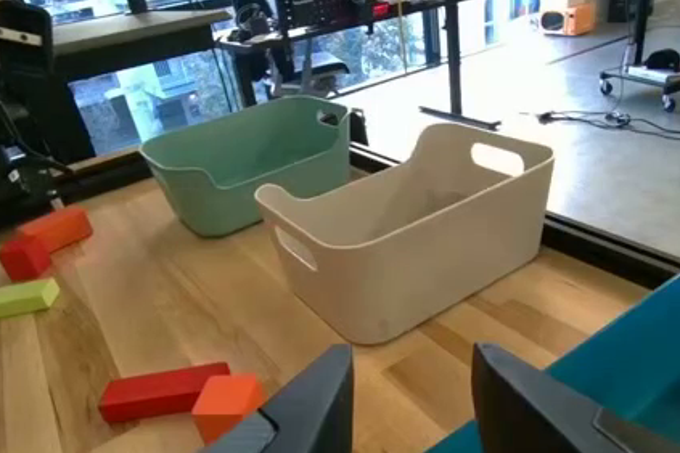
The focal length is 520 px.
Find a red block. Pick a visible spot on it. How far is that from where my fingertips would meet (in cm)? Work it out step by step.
Where the fingertips would meet: at (419, 363), depth: about 10.9 cm
Red block: at (156, 394), depth: about 31.7 cm
Forward = object depth - fingertip depth = 31.7 - 10.9 = 20.8 cm
Right of the fingertips: about -14.0 cm
Down from the fingertips: about 5.4 cm
Straight-line distance = sqrt(forward^2 + right^2 + down^2) = sqrt(20.8^2 + (-14.0)^2 + 5.4^2) = 25.6 cm
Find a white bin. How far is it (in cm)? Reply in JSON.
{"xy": [396, 243], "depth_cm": 30.7}
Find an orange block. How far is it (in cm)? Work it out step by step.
Position in the image: (232, 399)
Opposite edges: (197, 421), (255, 376)
Apparent size = sqrt((255 - 197)^2 + (421 - 376)^2) = 73 px
True size: about 3.8 cm
Distance from the camera = focal length * true size / apparent size = 520 * 3.8 / 73 = 27.1 cm
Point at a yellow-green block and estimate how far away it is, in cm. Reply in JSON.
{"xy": [24, 297], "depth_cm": 43.7}
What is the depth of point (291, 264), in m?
0.387
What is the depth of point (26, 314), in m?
0.444
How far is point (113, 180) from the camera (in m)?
0.687
